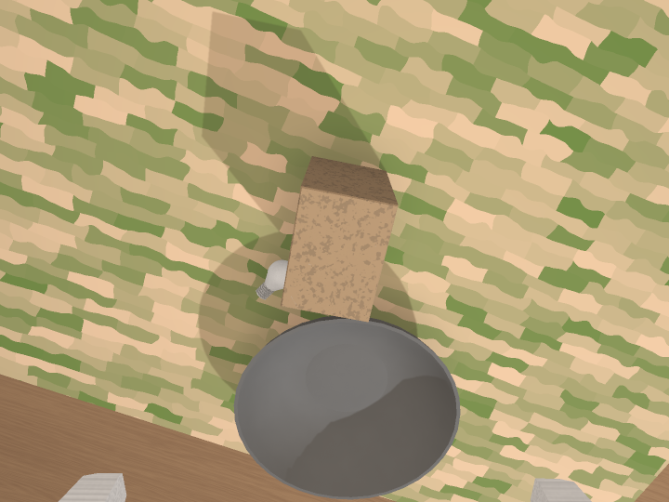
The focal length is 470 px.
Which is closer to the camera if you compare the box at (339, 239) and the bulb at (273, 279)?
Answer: the box
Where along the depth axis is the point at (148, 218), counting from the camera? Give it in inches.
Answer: 15.3 inches
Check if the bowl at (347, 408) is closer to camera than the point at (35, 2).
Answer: no
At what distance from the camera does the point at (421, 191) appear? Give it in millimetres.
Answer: 373 millimetres
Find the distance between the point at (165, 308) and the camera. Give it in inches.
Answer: 16.5 inches
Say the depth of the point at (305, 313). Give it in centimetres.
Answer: 41.7 centimetres
